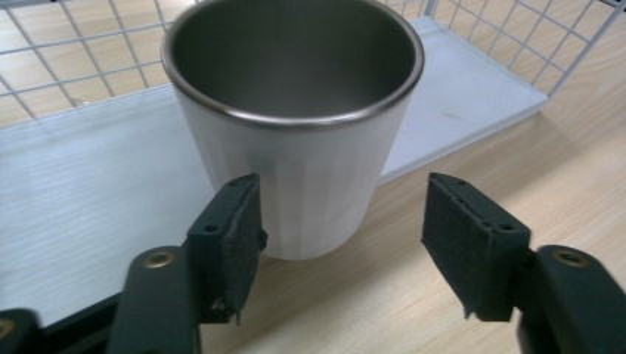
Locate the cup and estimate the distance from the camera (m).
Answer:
(296, 126), 0.088 m

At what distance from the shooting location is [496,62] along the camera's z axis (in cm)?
29.5

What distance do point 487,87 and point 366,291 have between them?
20.6cm

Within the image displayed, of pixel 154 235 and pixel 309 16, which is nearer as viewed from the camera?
pixel 309 16

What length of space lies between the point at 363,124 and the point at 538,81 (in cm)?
30.6

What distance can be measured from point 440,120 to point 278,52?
0.475 feet

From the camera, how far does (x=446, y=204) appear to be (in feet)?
0.292

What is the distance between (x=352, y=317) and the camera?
16.7 cm

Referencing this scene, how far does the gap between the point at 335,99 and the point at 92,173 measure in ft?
0.498

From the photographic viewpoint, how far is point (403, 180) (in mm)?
223

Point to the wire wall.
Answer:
(80, 50)

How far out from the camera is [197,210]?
182 mm

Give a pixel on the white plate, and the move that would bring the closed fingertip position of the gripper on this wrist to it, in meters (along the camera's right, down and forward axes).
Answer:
(89, 199), offset (-0.137, 0.005, 0.067)

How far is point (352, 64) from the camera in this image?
150 millimetres

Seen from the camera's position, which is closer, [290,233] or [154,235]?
[290,233]

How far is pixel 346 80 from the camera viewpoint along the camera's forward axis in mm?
157

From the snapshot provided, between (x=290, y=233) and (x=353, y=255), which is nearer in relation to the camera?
(x=290, y=233)

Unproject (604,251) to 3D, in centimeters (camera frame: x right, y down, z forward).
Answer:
(18.5, 4.7, 20.2)

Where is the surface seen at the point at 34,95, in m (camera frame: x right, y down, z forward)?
(-0.217, -0.064, 0.248)

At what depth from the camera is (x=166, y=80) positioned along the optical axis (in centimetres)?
26.6
